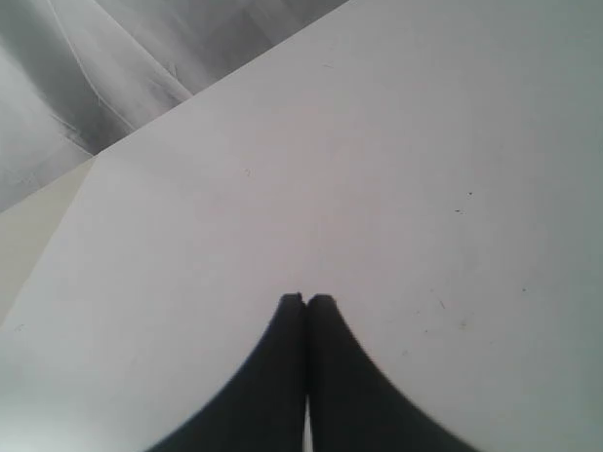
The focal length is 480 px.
> is point (541, 251) closer than 600 millimeters to the camera
yep
> Estimate the distance between the camera and point (343, 380).
80 millimeters
> Point (475, 400) or point (167, 309), farther from camera?
point (167, 309)
> camera to point (73, 357) distance pls
468 millimeters
> Distance of point (292, 254) from the lens?
378 millimeters
> Checking: how far is point (68, 438) from my camera right now?
393 millimeters
> Length of the straight line joining point (541, 251) and point (73, 357)?
417 millimeters
> Point (343, 380) to point (167, 309), how far?
374 millimeters
